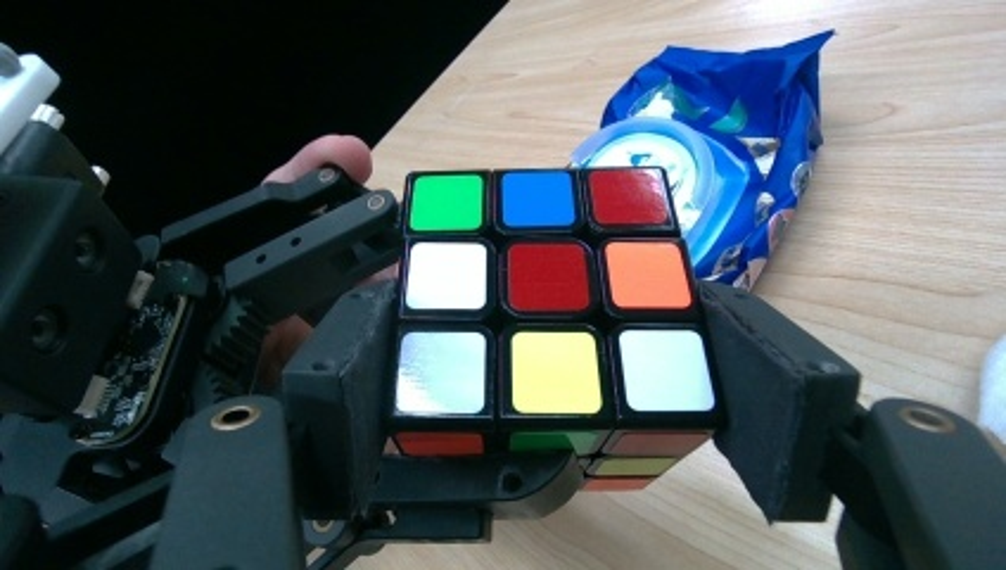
Determine whether the cube is wider than 0.034 m.
a: No
b: Yes
=> b
In this picture, how far from the camera is the cube?
a: 0.091 m
b: 0.045 m
=> a
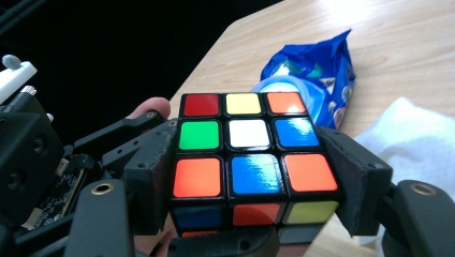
In this picture, how far from the camera is the cube?
a: 0.091 m
b: 0.170 m
=> a
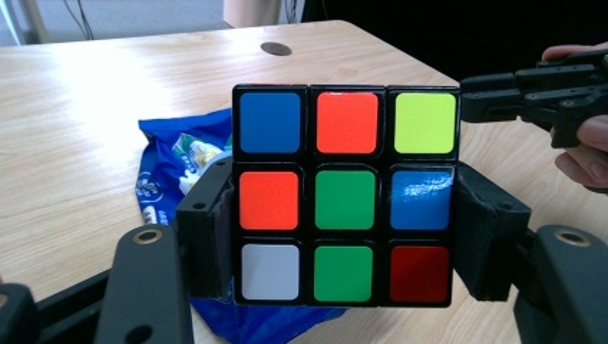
In this picture, how far from the camera is the puzzle cube?
a: 0.057 m
b: 0.038 m
c: 0.128 m
d: 0.086 m
=> d
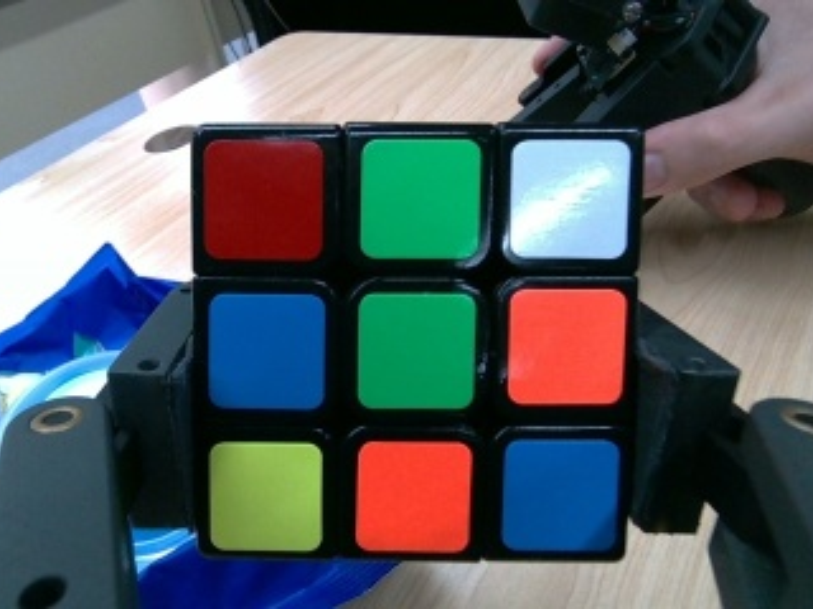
In this picture, how far from the camera is the cube?
a: 0.040 m
b: 0.020 m
c: 0.078 m
d: 0.010 m
=> c
